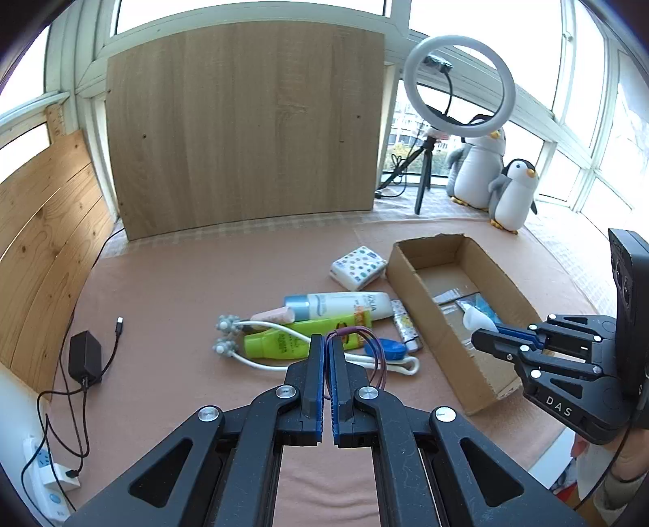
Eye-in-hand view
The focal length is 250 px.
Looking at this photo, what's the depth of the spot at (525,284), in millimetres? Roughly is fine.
Around 452 millimetres.
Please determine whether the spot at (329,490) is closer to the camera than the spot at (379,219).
Yes.
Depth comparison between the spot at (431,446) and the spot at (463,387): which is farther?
The spot at (463,387).
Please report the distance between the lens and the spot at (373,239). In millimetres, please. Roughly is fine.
Around 501 millimetres.
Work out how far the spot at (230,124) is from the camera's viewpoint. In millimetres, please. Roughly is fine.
Around 396 millimetres.
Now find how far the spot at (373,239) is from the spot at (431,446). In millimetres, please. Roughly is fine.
Around 463 millimetres.
